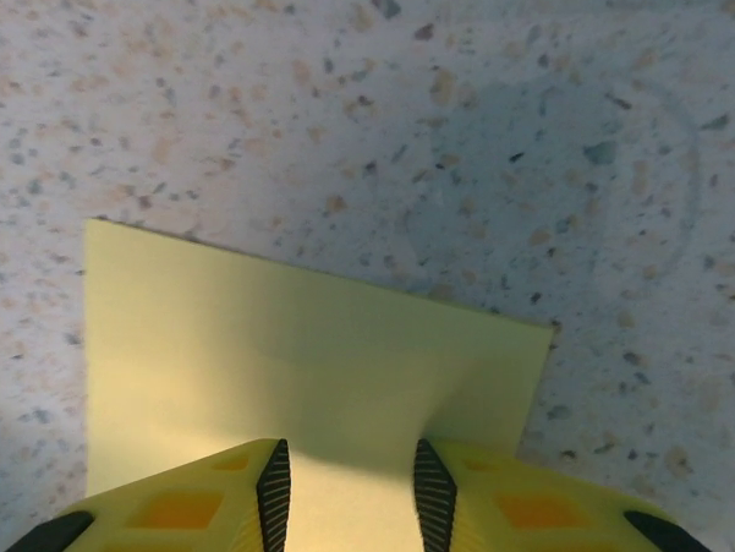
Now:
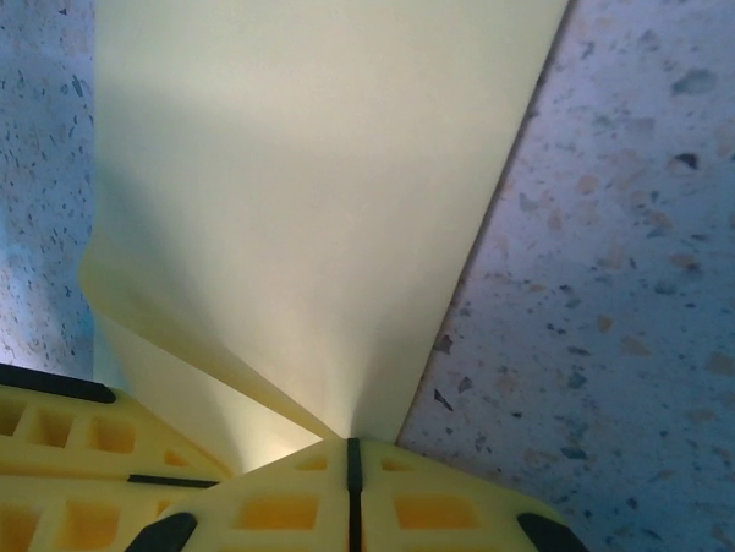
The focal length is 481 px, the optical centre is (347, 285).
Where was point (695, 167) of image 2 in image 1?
[574, 457]
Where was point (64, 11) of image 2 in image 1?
[18, 357]
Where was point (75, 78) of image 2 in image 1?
[36, 409]
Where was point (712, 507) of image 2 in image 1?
out of view
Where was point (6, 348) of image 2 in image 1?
out of view
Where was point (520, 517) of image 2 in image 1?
on the gripper
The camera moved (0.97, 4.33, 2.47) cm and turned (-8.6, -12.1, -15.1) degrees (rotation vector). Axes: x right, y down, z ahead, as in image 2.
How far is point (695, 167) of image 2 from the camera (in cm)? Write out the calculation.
In image 1: (574, 457)
Lens distortion: small
Without the rotation = (574, 457) rotated by (8.6, 12.1, 15.1) degrees = (646, 464)
Disparity in y = 464 − 167 = 297 px
Pixels from centre = 464 − 285 = 179 px
Depth = (focal length × move down − pixels from centre × move ahead) / disparity = (481 × 4.33 − 179 × 2.47) / 297 = (2082.73 − 442.13) / 297 = 1640.6 / 297 = 5.5 cm
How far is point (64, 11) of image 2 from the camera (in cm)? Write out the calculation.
In image 1: (18, 357)
Lens distortion: small
Without the rotation = (18, 357) rotated by (8.6, 12.1, 15.1) degrees = (151, 215)
Disparity in y = 215 − 11 = 204 px
Pixels from centre = 215 − 285 = -70 px
Depth = (focal length × move down − pixels from centre × move ahead) / disparity = (481 × 4.33 − (-70) × 2.47) / 204 = (2082.73 − (-172.9)) / 204 = 2255.63 / 204 = 11.1 cm
